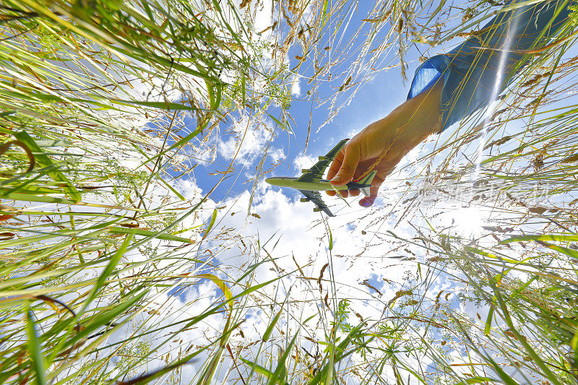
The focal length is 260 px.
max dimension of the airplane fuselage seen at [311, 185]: 132 mm.
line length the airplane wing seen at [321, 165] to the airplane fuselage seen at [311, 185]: 34 mm.
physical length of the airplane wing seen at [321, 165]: 85 mm.
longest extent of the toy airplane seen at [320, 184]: 136 mm.
